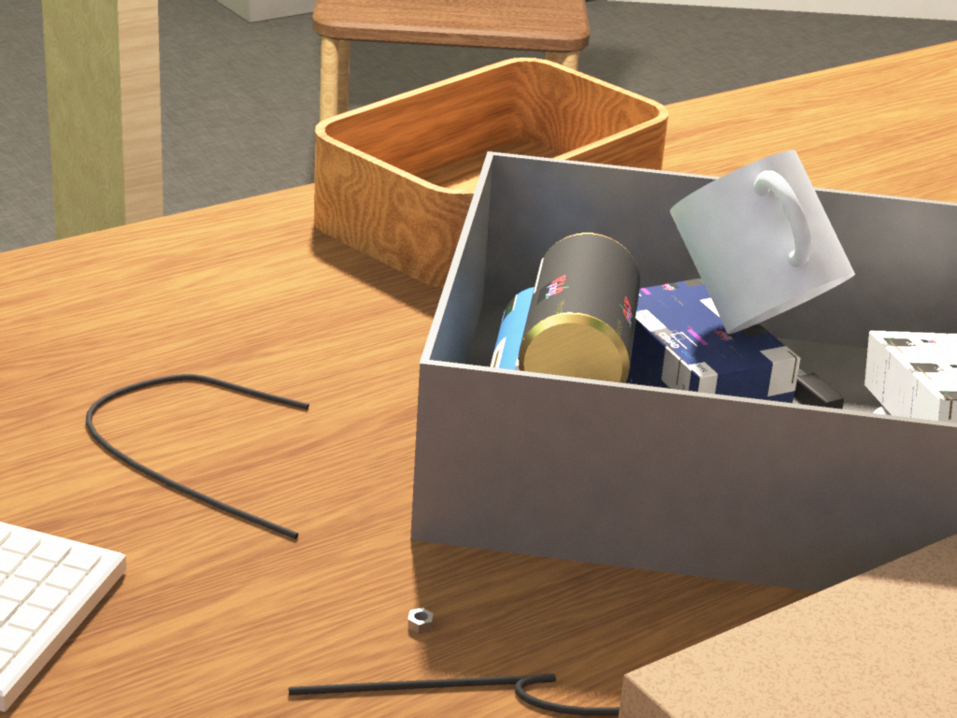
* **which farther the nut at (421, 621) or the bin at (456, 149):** the bin
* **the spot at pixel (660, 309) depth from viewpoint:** 4 ft
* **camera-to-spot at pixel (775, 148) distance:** 5 ft
